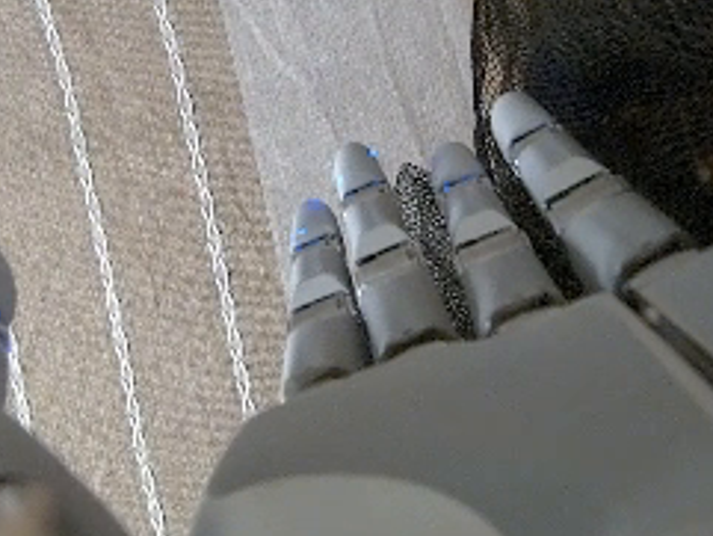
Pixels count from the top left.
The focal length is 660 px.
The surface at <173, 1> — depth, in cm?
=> 58.5 cm
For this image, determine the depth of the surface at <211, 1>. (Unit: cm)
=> 58.4 cm
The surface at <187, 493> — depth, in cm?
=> 63.0 cm
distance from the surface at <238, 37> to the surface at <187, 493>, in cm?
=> 39.0 cm
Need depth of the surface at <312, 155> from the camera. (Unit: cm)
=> 59.6 cm
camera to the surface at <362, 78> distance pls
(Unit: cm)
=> 58.8 cm
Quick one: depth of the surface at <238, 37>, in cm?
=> 58.7 cm
